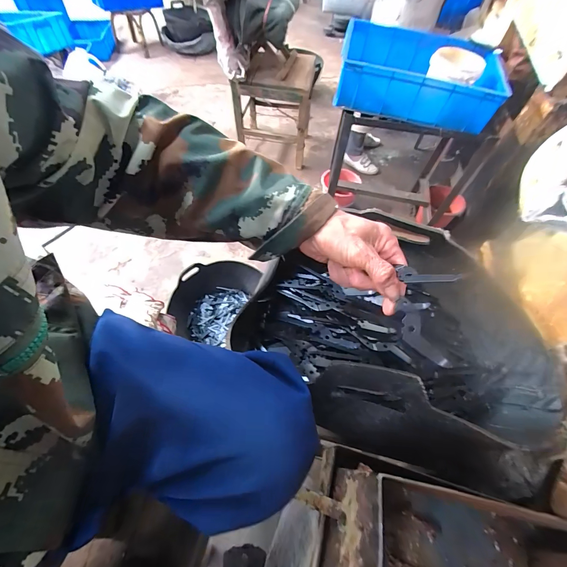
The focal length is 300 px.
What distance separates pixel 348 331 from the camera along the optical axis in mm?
467

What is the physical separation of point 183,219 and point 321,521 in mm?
376

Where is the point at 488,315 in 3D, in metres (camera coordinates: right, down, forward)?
(0.333, 0.053, 0.482)

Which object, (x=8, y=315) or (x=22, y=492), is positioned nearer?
(x=8, y=315)

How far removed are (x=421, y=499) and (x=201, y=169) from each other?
0.491 meters

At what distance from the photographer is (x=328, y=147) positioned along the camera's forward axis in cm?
205.2

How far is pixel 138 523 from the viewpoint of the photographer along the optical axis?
560mm

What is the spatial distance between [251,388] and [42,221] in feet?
0.832

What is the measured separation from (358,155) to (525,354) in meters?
1.794

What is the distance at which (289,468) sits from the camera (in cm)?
24.5

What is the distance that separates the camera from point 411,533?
377 millimetres

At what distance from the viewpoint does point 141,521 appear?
0.562 metres

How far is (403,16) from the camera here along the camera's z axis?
1.307 m

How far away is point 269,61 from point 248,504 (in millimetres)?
2119

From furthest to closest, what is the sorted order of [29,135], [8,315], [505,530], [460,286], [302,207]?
[460,286] > [505,530] > [302,207] > [29,135] > [8,315]

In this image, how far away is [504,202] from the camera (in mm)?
1376

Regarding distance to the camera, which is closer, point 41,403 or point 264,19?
point 41,403

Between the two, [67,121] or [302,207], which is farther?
[302,207]

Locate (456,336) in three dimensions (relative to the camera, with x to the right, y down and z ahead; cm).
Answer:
(29.4, 9.1, 50.5)

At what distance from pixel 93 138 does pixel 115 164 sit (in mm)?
31

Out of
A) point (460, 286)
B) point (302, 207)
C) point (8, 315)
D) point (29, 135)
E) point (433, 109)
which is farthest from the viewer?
point (433, 109)

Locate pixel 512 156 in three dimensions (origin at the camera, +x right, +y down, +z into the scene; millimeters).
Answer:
(989, -549, 1283)

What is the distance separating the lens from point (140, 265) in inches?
58.54
